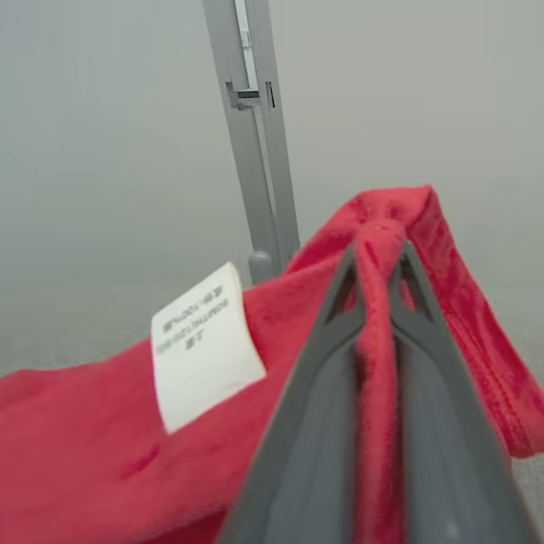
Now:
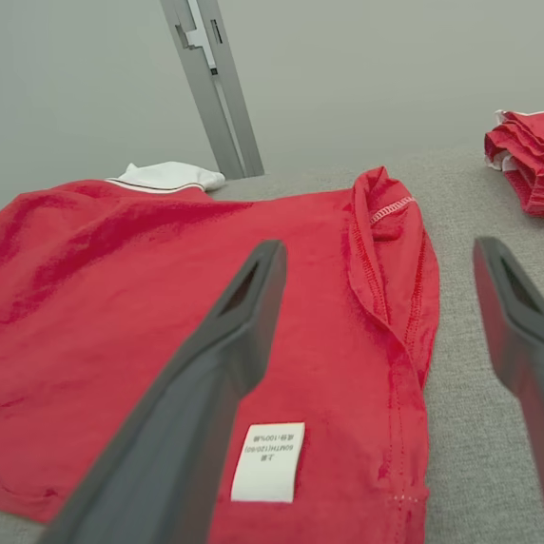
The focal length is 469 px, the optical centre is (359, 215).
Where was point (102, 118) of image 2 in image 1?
[131, 163]
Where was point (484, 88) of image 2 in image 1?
out of view
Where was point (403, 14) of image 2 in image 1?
[487, 101]
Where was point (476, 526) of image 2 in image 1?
out of view
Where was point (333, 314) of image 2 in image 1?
out of view
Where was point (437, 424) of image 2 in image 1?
out of view
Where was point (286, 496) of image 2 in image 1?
out of view
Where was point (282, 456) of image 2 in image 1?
out of view
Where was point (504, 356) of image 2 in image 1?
on the gripper
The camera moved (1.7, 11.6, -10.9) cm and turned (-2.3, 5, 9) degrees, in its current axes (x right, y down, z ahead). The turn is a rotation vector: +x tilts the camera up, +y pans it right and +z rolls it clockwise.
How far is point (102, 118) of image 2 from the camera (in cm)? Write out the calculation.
Same point in image 1: (131, 163)
Lens distortion: small
Without the rotation = (131, 163) rotated by (2.3, -5, -9) degrees = (70, 183)
Shift in y = 183 - 118 = 65 px
Pixels from centre = 183 - 215 = -32 px
Depth = (focal length · move down - pixels from centre · move ahead) / shift = (469 · 11.6 - (-32) · (-10.9)) / 65 = (5440.4 - 348.8) / 65 = 5091.6 / 65 = 78.3 cm
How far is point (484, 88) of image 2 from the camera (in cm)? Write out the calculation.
Same point in image 1: out of view, so can't triangulate
Depth ≈ 77.0 cm
